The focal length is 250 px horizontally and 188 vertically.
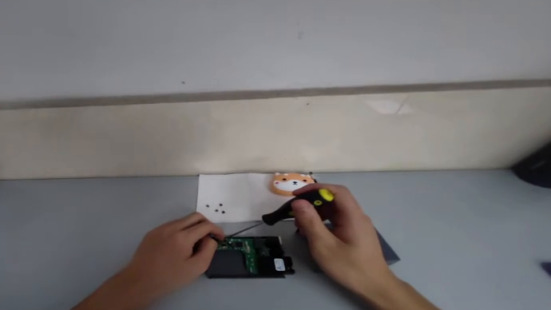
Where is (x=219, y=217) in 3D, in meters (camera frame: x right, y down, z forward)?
(-0.082, 0.122, 0.355)

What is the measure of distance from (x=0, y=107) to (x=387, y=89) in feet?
1.682

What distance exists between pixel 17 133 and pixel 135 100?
20.1 cm

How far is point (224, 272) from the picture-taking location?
0.280 metres

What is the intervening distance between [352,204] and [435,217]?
277 mm

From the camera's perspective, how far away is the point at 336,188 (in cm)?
26.4

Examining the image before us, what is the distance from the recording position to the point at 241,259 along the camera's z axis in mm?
298

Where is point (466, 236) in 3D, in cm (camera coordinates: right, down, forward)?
(28.1, 17.1, 45.8)

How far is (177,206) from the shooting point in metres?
0.353

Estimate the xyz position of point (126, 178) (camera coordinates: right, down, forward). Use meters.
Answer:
(-0.256, 0.051, 0.383)

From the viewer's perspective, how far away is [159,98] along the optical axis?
0.320m

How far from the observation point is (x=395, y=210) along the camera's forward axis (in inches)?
18.02

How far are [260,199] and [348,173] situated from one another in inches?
6.64

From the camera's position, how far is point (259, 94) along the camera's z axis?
1.124 ft

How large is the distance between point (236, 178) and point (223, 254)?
174 millimetres

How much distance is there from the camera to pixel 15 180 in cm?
34.6

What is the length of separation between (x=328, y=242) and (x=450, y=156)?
1.166 feet

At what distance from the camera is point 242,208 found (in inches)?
14.66
